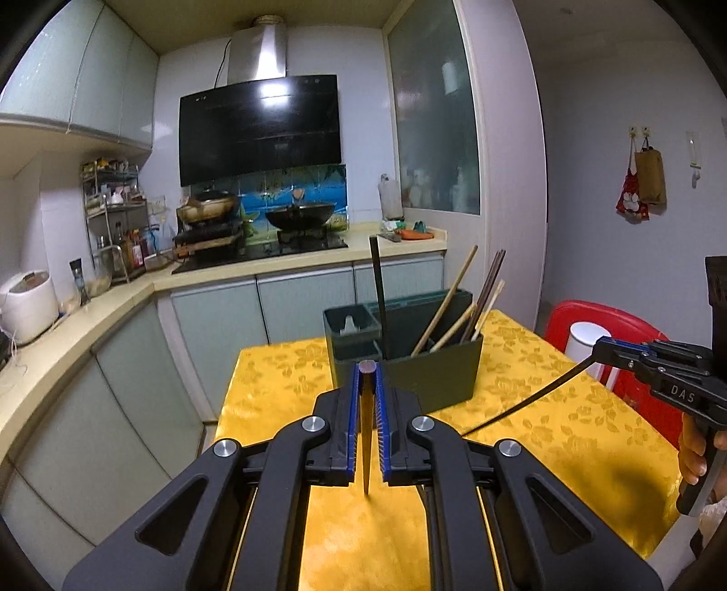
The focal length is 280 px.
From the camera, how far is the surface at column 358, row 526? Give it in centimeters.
~22.6 centimeters
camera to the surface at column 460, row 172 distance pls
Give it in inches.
~35.8 inches
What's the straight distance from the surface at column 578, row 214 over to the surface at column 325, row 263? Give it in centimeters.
~198.4 centimeters
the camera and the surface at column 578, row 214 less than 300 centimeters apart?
yes
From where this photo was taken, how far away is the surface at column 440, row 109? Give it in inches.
~36.1 inches
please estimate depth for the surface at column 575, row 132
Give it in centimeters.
~137.1 centimeters
